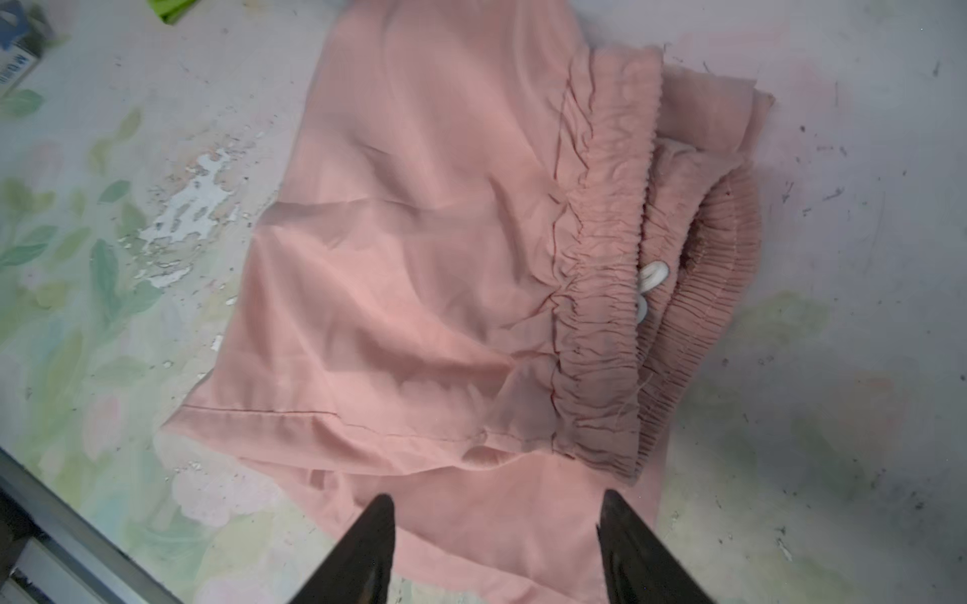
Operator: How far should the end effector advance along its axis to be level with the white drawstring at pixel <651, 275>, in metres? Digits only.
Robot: 0.09
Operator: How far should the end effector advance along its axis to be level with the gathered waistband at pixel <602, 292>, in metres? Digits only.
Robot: 0.09
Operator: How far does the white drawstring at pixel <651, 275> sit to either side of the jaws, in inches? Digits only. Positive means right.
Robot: 3
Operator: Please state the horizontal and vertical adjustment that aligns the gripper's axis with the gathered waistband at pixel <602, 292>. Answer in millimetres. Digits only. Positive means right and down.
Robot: 56, -22
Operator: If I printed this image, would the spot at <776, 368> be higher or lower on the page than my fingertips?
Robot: higher
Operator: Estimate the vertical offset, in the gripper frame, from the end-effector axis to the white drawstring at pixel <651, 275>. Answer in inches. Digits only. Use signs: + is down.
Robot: -1
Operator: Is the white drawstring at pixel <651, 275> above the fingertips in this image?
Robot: yes
